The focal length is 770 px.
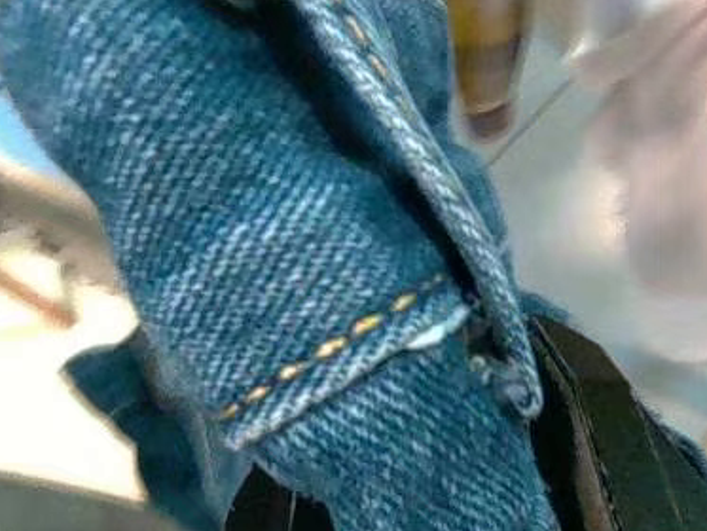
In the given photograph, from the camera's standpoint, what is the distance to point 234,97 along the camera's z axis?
0.062m

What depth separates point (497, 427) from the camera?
0.064 metres

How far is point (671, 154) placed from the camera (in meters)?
0.528

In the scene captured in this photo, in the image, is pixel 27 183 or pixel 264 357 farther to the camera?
pixel 27 183

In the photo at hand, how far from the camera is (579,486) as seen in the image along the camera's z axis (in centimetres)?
7.3

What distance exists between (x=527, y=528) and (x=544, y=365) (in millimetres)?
23

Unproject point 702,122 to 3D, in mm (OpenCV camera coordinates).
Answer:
(226, -93, 488)

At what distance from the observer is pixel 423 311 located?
0.063 meters

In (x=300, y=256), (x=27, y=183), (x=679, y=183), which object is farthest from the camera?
(x=679, y=183)

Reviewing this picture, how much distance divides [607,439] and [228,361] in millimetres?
37

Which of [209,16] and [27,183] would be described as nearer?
[209,16]

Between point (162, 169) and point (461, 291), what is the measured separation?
0.087 ft

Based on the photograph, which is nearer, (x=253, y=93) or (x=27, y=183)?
(x=253, y=93)

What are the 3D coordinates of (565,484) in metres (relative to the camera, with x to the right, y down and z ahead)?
(0.021, 0.021, 0.075)

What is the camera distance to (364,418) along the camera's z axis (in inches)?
2.39

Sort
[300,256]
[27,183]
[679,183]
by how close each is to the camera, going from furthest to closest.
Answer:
[679,183] > [27,183] > [300,256]

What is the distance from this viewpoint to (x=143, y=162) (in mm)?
62

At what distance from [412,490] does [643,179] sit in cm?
55.4

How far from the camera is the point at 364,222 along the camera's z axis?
0.063 meters

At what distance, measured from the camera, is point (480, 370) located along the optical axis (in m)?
0.065

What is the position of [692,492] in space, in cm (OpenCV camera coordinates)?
(3.1, 2.1, 7.0)

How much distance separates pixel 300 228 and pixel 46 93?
2.5cm
